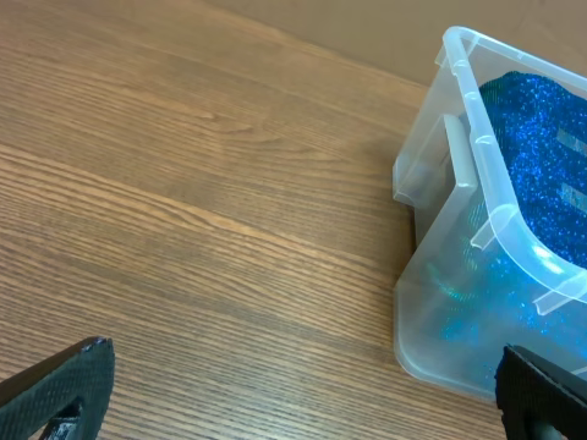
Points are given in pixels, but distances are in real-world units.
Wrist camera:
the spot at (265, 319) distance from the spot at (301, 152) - 18 cm.
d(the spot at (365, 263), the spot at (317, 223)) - 5 cm.
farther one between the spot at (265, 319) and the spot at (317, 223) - The spot at (317, 223).
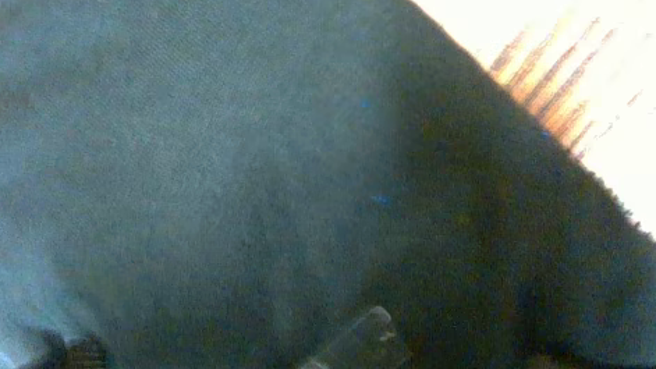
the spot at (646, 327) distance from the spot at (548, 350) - 2 cm.
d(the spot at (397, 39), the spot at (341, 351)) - 7 cm.
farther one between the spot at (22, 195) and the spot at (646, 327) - The spot at (22, 195).
